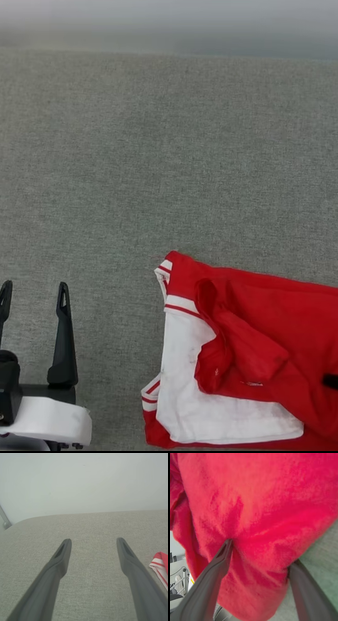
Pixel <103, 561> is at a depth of 233 mm.
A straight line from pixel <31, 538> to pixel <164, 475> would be 624 mm long.
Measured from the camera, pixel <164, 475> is 479 mm away.
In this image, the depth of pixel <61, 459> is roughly 543 mm.
